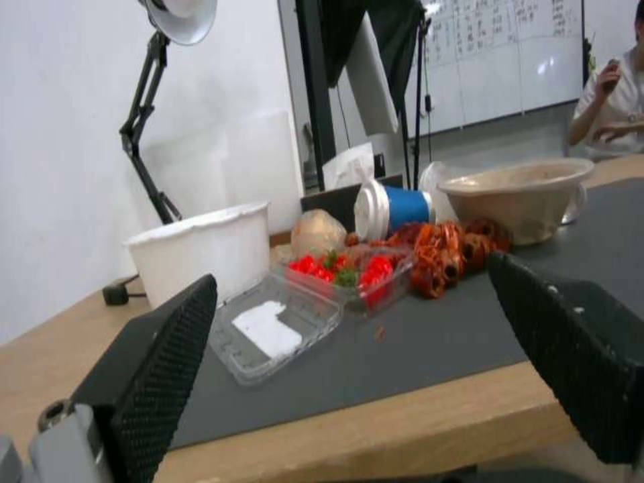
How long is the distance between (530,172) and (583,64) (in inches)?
113.29

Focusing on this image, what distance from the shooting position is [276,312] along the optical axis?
36.4 centimetres

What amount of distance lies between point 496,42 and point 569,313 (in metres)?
2.947

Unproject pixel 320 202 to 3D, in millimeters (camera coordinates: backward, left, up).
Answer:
(-696, 7, 76)

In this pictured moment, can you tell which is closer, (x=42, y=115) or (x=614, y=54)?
(x=42, y=115)

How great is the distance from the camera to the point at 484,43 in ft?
8.067

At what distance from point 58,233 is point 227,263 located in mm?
601

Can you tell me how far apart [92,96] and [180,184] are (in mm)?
241

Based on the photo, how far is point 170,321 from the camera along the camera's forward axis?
89 millimetres

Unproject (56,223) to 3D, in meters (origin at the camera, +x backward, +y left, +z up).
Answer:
(-0.764, 0.640, 0.049)

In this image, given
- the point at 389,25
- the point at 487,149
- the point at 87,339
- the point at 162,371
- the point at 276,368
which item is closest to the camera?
the point at 162,371

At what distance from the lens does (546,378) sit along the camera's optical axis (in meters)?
0.091

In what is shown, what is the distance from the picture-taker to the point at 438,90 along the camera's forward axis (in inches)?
98.45

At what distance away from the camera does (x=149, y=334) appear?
0.272ft

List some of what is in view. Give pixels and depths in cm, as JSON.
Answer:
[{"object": "dark grey mat", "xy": [429, 335], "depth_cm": 27.1}]

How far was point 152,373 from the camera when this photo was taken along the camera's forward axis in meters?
0.077

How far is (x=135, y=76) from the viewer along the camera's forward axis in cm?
73.6
